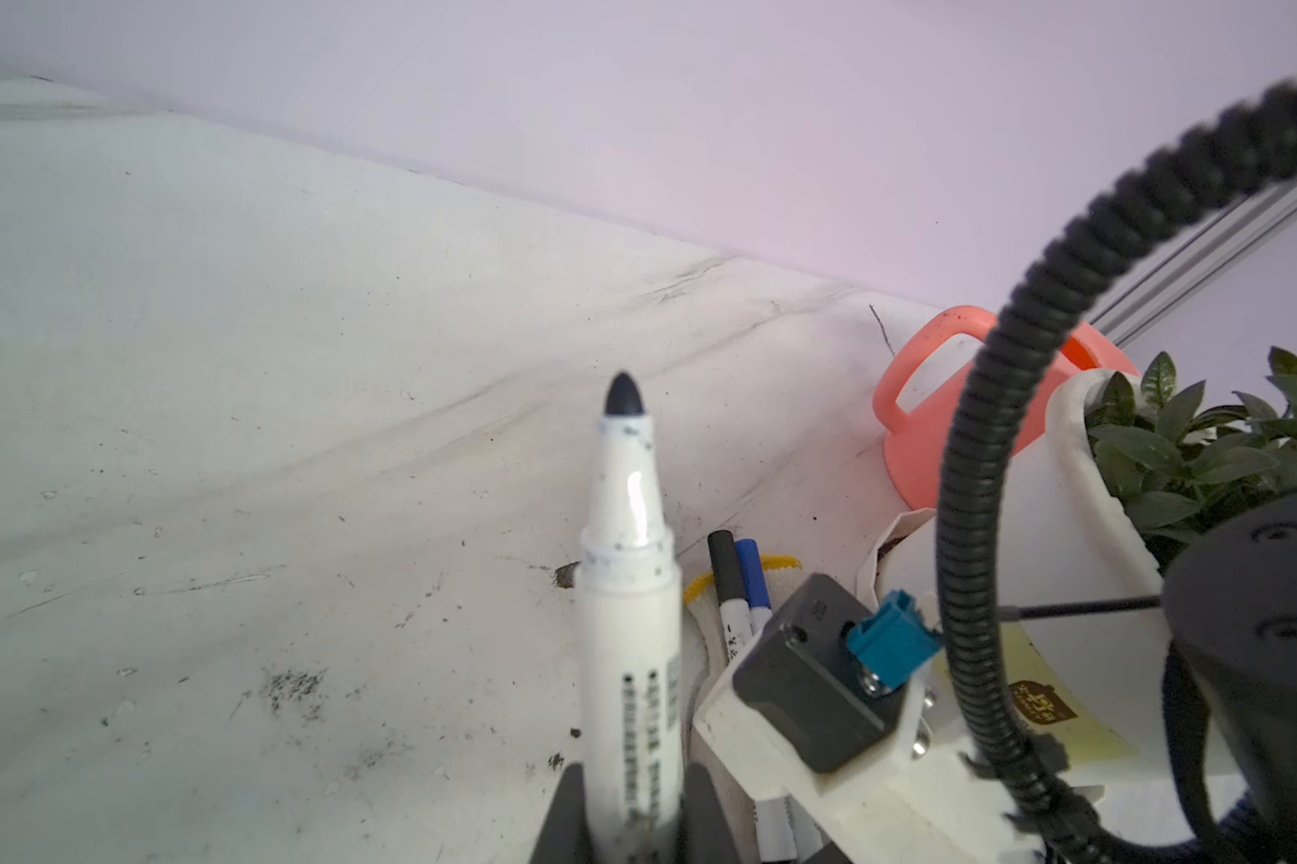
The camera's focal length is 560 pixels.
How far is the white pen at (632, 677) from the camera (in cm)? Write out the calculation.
Actual size ≈ 1.1 cm
Edges: (582, 680), (679, 675)
Size in the image = √((679 − 582)² + (680 − 675)²) = 97 px
Distance from the camera = focal length × actual size / size in the image = 560 × 1.1 / 97 = 6.4 cm
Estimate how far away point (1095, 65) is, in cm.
38.5
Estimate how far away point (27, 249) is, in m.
0.243
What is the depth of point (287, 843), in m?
0.177
